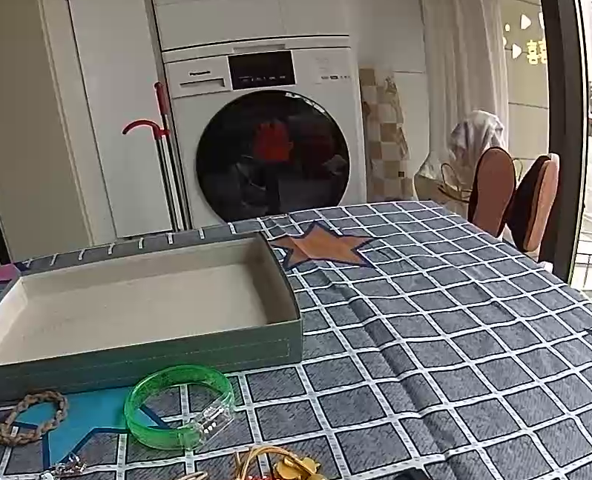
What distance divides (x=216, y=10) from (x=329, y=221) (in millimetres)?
1003

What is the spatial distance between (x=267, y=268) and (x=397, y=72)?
1.384 m

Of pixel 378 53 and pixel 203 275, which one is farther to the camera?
pixel 378 53

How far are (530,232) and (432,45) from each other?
66.5cm

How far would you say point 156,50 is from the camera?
4.354ft

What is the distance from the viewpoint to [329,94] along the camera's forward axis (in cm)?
145.2

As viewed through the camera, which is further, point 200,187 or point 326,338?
point 200,187

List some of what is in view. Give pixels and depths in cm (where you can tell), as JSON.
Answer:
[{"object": "green bangle", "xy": [179, 406]}, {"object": "empty grey-green tray", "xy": [133, 358], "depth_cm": 30.4}, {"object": "braided bracelet", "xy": [30, 416]}]

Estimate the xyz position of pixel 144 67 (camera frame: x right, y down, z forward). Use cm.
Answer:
(-44.7, -57.8, 134.4)

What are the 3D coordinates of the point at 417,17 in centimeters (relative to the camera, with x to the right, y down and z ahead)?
(50.0, -87.1, 157.8)

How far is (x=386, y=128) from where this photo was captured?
1581 mm

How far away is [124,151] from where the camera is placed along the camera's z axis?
1.425 m

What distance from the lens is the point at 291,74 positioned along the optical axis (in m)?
1.409

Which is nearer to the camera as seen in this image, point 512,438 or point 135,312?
point 512,438

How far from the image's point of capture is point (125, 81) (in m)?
1.350

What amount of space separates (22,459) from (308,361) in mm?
221

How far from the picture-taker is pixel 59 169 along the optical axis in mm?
1101

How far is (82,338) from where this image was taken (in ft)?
1.236
